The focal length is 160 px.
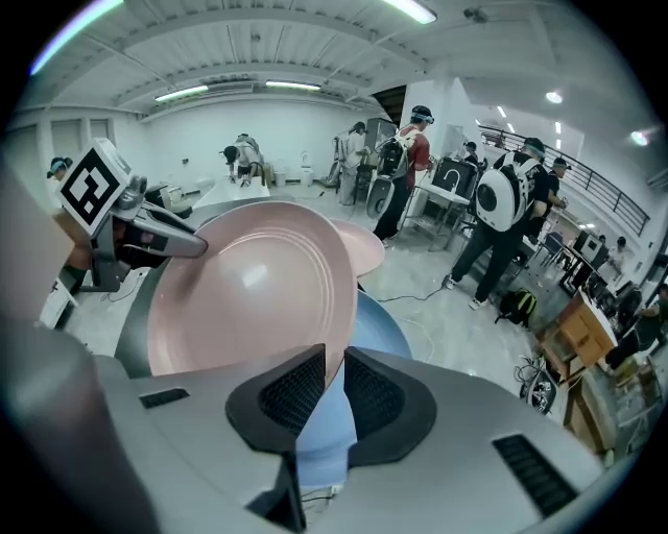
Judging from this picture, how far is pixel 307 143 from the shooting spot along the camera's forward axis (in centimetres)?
389.7

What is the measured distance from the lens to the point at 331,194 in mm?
3765

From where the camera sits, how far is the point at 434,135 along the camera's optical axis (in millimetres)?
1610

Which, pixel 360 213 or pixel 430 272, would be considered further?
pixel 360 213

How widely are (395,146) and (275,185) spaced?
3.966 metres

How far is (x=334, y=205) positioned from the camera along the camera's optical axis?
3.069m

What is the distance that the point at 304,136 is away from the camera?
12.214 ft

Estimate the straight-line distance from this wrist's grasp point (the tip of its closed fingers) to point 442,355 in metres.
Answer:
1.268

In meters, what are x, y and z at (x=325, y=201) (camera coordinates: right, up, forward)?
(-0.218, 1.441, 3.241)

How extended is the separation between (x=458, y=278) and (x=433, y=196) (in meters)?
1.211

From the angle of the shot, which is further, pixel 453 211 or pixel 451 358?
pixel 453 211

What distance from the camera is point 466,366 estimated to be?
0.841 meters

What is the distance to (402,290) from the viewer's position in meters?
1.392

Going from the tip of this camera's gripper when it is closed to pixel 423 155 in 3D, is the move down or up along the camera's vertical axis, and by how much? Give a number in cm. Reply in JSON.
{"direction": "up", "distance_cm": 110.8}

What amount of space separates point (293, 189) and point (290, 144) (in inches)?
56.01

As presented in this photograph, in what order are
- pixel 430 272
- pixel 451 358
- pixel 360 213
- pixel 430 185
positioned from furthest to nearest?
pixel 360 213, pixel 430 185, pixel 430 272, pixel 451 358

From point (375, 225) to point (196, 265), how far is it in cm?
254.7

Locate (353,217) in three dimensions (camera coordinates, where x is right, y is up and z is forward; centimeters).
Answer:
(31.5, 88.8, 265.4)

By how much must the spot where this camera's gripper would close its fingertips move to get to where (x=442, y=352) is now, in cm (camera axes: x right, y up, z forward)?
(78.8, -56.0, 83.3)

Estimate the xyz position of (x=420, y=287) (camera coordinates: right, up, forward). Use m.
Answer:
(0.841, -0.188, 1.442)

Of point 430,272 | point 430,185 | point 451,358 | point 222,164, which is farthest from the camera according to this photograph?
point 222,164

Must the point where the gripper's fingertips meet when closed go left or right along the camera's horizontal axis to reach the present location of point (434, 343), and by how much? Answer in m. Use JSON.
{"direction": "right", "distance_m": 0.747}

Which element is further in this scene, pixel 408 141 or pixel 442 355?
pixel 408 141

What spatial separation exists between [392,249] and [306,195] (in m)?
2.655

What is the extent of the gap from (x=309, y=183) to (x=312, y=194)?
1.229 m

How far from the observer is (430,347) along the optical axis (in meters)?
0.967

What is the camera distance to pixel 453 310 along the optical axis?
1.238 meters
